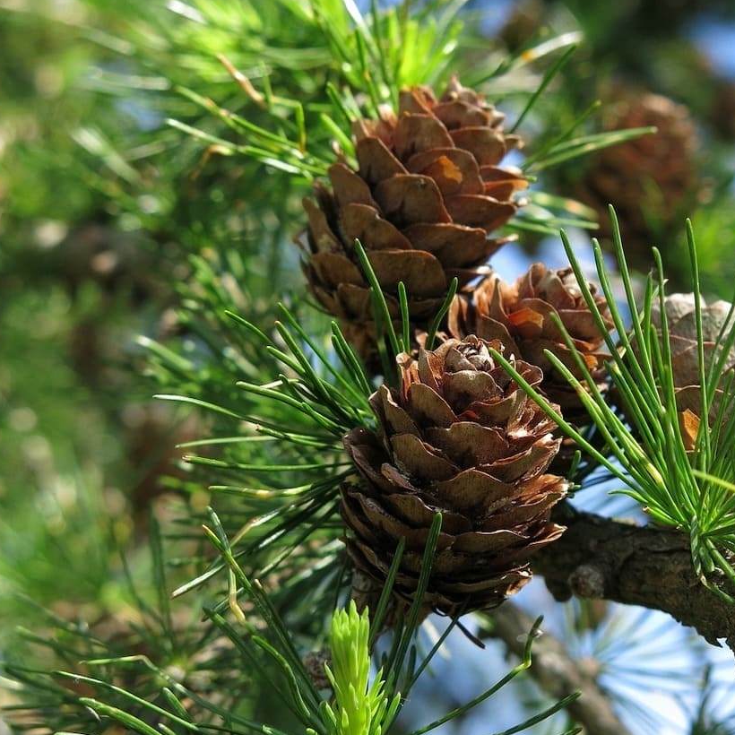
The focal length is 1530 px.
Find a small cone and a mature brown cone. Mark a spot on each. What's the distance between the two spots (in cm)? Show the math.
Small cone: at (410, 209), depth ≈ 18.5 cm
Mature brown cone: at (453, 477), depth ≈ 16.2 cm
Difference in the image plane ≈ 3.1 cm
Depth difference = 18.5 − 16.2 = 2.3 cm
Straight-line distance = √(difference in the image plane² + depth difference²) = √(3.1² + 2.3²) = 3.9 cm
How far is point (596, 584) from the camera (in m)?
0.176
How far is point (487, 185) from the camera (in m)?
0.189
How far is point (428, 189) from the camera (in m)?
0.185
